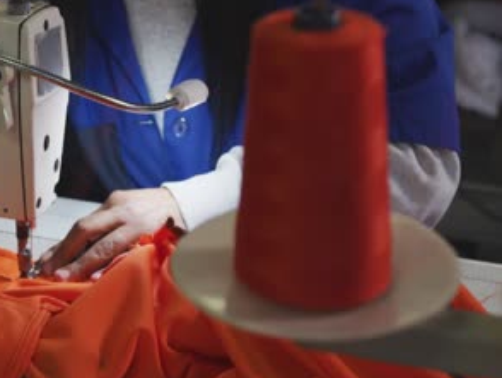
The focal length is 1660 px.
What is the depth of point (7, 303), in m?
1.118
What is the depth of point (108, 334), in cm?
109.0
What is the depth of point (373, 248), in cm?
77.4
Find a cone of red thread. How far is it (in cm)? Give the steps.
Location: (316, 165)
Edge pixels: (313, 308), (316, 31)
Apparent size = √((316 - 313)² + (308 - 31)²) = 277 px
Real size ≈ 12.7 cm
Distance from the camera = focal length · real size / apparent size = 1660 · 12.7 / 277 = 76.1 cm
